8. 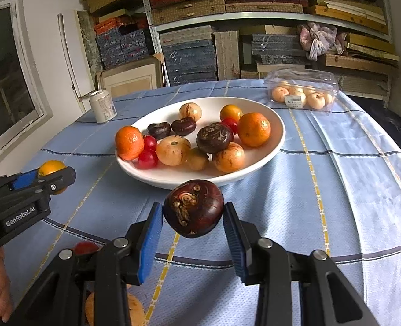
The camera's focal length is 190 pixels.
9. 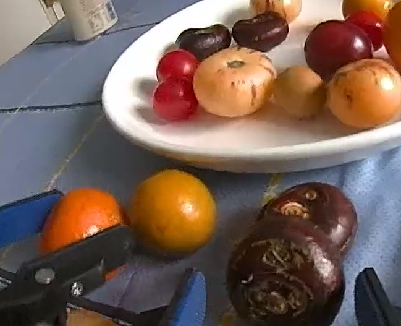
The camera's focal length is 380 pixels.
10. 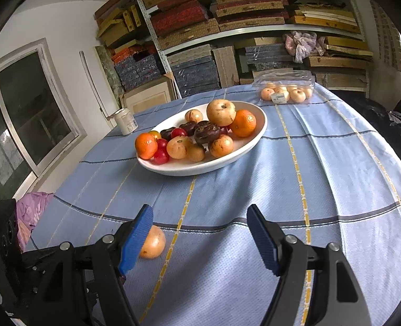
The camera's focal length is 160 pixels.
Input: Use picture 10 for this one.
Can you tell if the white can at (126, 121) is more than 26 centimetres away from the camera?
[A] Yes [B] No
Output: A
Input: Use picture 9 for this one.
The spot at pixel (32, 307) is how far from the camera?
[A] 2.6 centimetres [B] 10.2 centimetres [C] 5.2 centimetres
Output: B
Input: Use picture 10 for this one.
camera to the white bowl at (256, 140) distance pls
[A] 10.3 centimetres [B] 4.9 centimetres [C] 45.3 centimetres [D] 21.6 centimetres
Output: D
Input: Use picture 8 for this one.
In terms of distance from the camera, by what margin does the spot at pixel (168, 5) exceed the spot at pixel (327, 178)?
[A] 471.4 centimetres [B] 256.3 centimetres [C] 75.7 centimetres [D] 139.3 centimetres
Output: C
